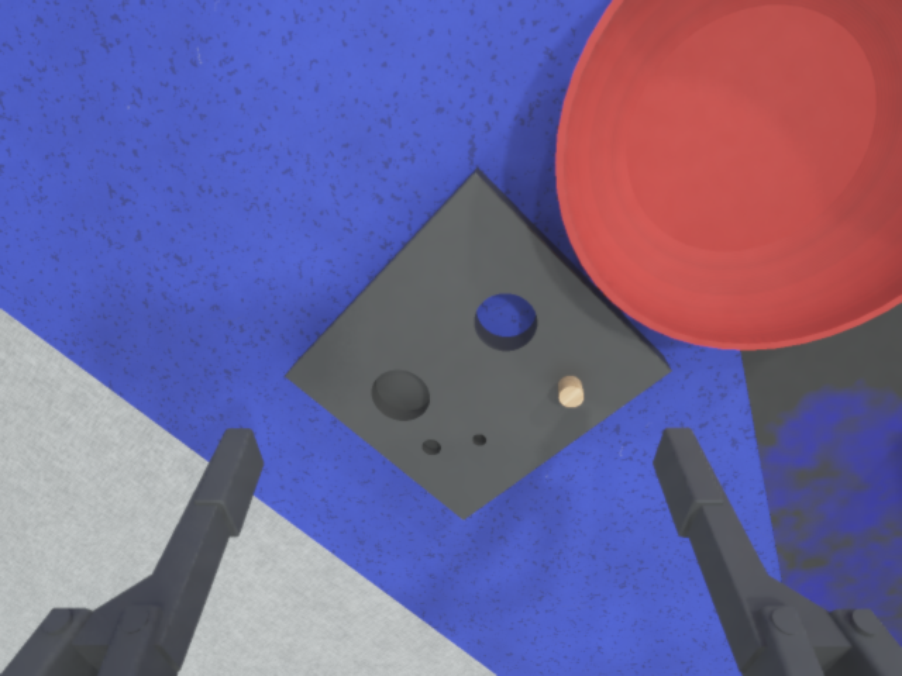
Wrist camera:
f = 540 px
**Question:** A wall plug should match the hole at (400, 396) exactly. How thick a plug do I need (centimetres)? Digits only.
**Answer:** 2.2

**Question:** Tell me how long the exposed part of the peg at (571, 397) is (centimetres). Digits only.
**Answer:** 0.7

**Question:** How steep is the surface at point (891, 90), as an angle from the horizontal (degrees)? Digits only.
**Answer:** 30

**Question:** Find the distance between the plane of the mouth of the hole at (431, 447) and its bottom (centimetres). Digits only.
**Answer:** 0.4

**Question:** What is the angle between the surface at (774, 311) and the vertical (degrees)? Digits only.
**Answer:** 34

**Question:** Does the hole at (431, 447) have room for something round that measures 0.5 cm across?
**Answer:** yes

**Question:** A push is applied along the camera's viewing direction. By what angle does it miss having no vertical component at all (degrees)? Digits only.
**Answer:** 64

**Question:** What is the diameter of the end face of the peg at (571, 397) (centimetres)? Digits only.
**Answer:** 0.8

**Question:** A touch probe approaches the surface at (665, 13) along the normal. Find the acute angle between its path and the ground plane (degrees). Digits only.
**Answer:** 53

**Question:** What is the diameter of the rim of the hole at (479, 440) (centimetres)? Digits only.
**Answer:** 0.6

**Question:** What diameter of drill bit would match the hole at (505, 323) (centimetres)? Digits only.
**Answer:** 2.2

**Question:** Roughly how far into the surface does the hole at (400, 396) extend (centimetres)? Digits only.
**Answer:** 0.7

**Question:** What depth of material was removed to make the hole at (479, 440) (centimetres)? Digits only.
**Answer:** 0.5

